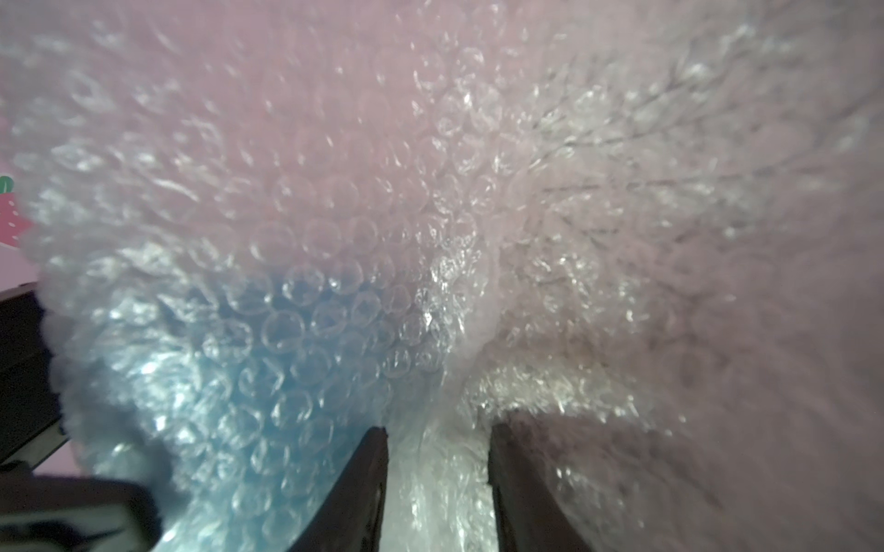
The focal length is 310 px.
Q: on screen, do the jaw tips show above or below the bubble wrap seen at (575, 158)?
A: Below
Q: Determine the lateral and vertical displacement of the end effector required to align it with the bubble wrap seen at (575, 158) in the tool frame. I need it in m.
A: 0.034 m to the right / 0.077 m up
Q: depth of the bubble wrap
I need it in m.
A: Approx. 0.077 m
